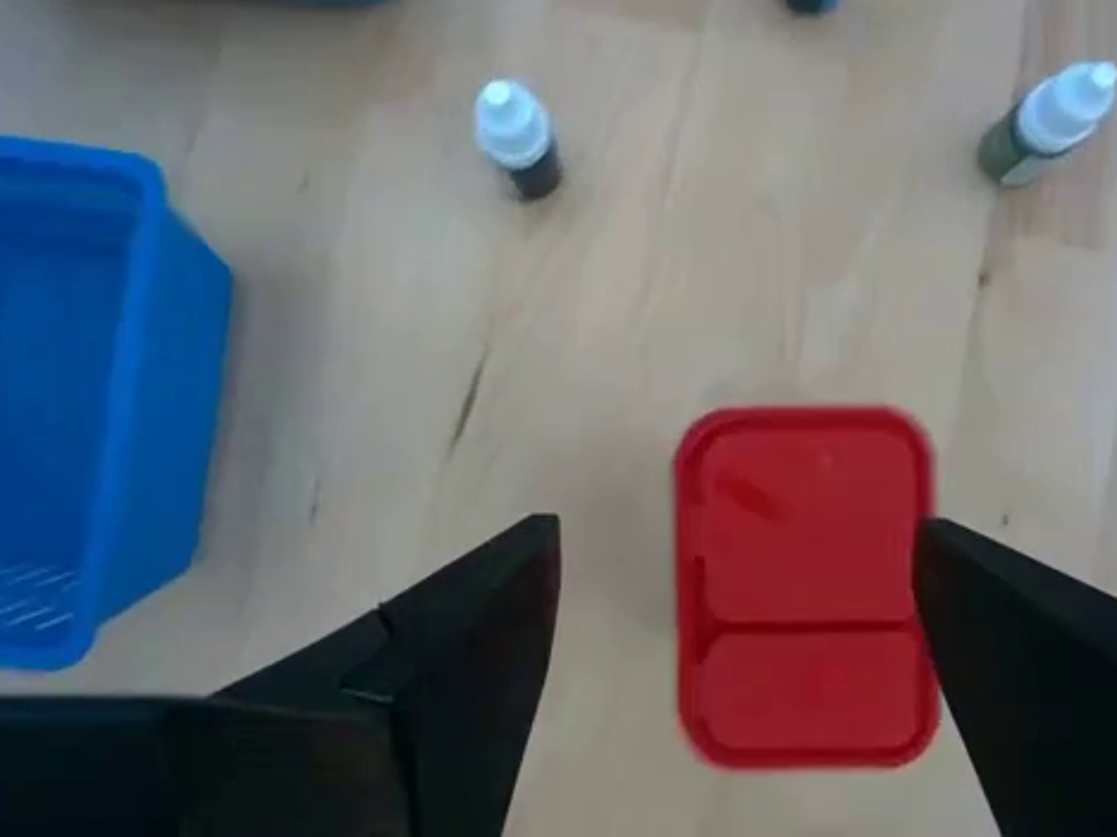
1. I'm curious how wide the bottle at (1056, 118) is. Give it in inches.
The estimated width of the bottle at (1056, 118) is 0.7 inches.
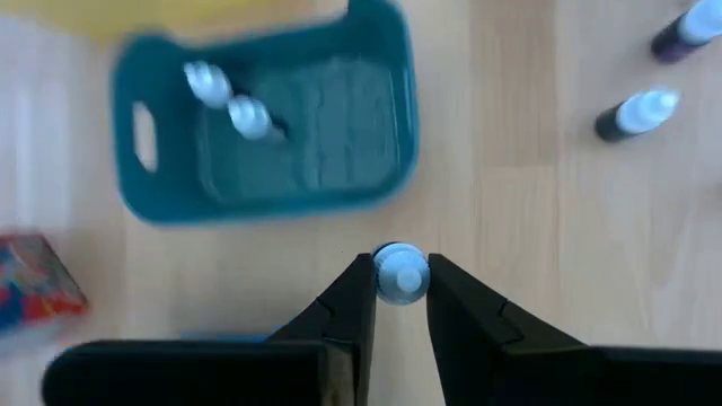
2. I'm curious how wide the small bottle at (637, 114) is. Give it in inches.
The estimated width of the small bottle at (637, 114) is 0.7 inches.
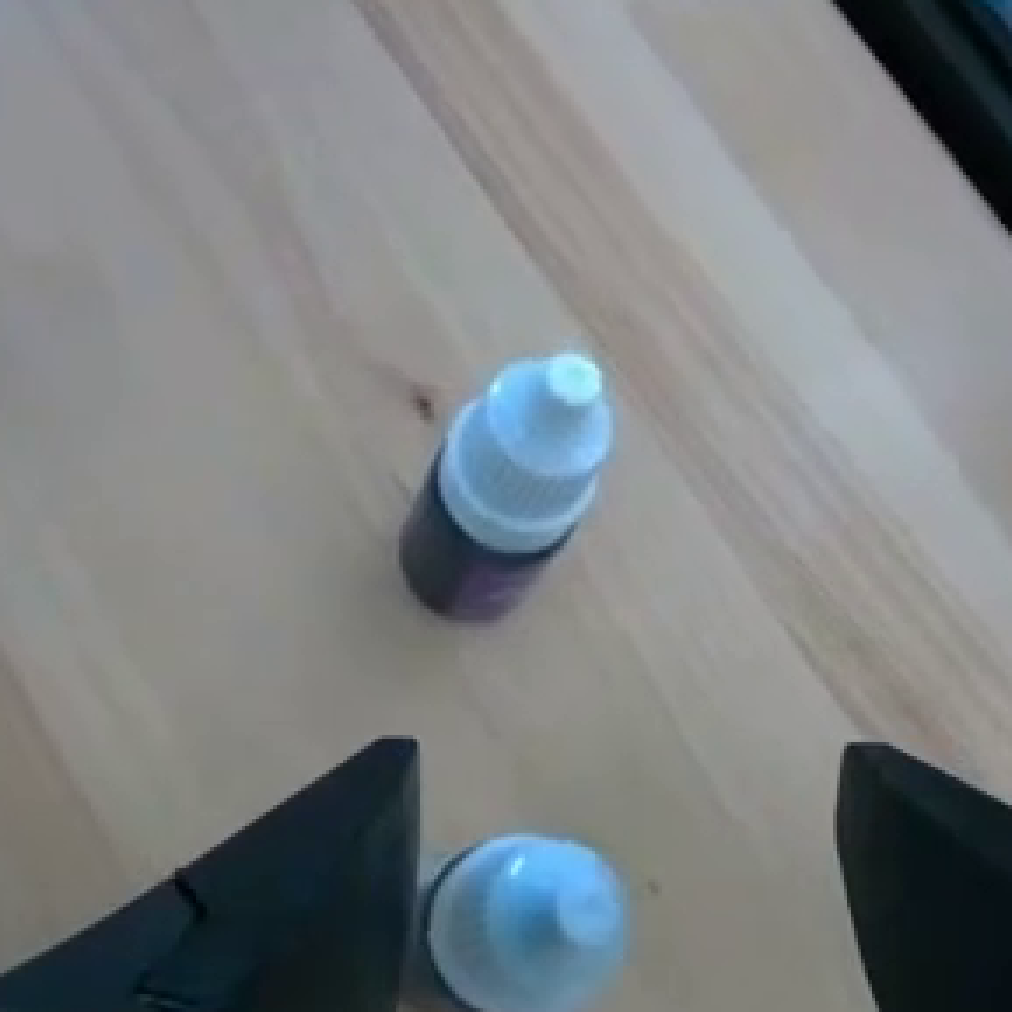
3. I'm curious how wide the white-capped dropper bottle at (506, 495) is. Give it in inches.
The estimated width of the white-capped dropper bottle at (506, 495) is 0.7 inches.
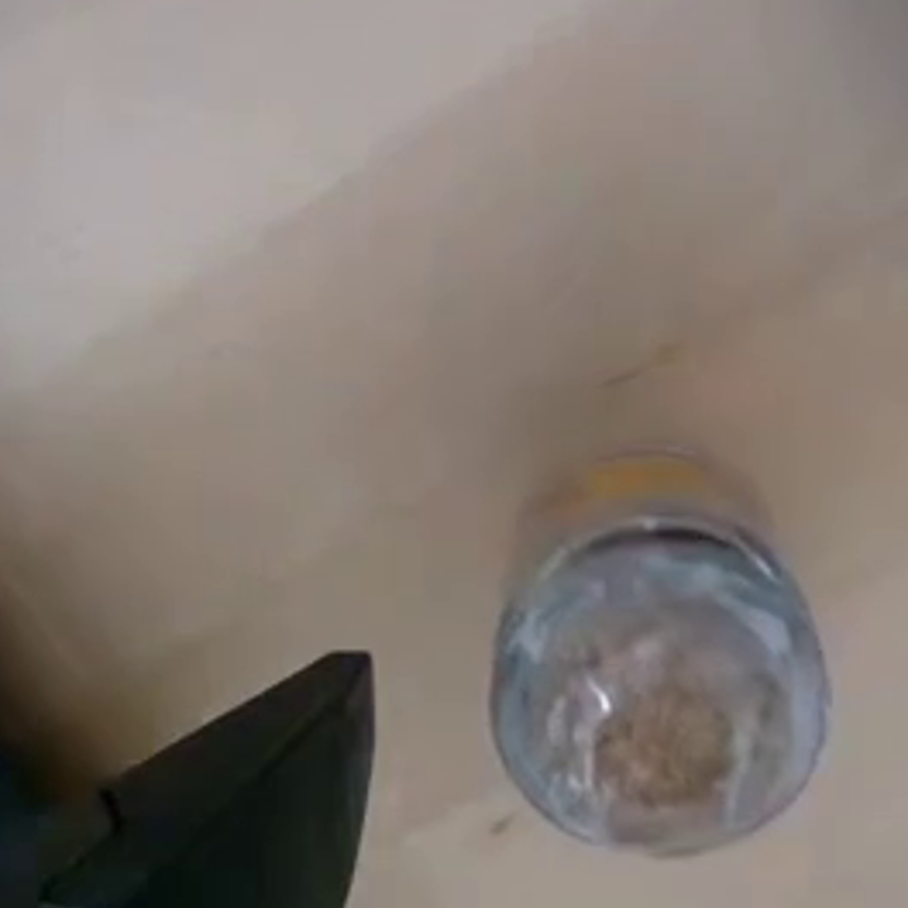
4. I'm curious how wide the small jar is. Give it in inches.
The estimated width of the small jar is 1.4 inches.
